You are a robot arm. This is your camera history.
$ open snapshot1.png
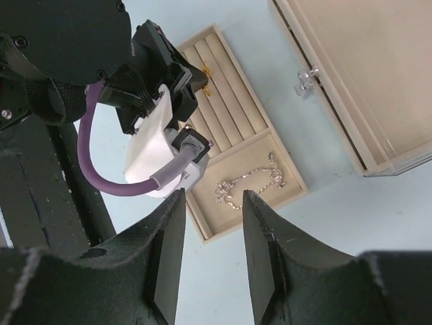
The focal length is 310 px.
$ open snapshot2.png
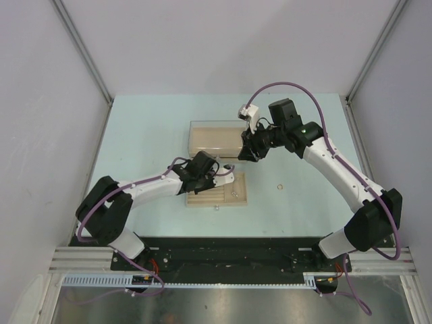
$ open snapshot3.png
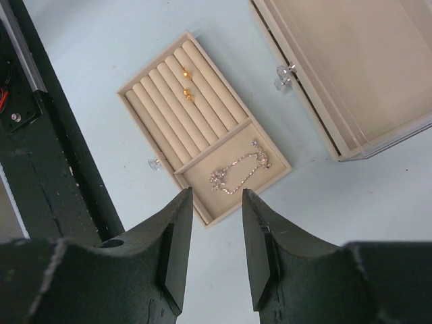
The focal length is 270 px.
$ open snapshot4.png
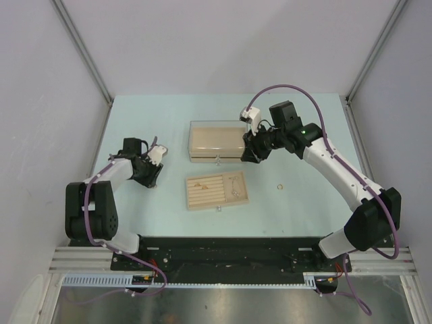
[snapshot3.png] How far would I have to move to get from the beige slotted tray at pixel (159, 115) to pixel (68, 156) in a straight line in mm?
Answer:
172 mm
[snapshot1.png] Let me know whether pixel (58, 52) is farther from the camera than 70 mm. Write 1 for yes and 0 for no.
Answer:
1
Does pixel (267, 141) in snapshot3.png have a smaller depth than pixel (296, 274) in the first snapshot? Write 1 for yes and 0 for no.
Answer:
0
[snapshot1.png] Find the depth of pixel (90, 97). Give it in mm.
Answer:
189 mm
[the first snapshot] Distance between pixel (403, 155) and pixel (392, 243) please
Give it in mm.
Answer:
109 mm
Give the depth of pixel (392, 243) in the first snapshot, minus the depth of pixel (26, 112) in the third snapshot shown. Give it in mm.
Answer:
-100 mm
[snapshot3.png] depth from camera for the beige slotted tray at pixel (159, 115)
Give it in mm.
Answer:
368 mm
